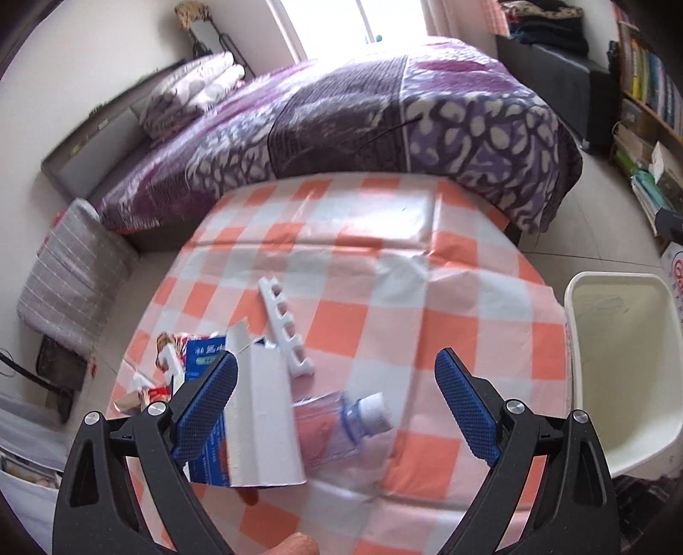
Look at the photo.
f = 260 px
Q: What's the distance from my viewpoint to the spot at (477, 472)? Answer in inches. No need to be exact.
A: 6 in from the camera.
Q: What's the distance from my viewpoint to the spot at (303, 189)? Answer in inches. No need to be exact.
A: 17 in from the camera.
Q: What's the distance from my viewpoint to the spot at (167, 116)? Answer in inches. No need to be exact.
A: 45 in from the camera.
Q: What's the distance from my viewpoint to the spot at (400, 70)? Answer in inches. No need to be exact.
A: 19 in from the camera.
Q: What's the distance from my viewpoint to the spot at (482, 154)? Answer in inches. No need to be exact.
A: 13 in from the camera.
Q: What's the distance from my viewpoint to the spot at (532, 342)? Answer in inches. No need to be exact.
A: 7 in from the camera.
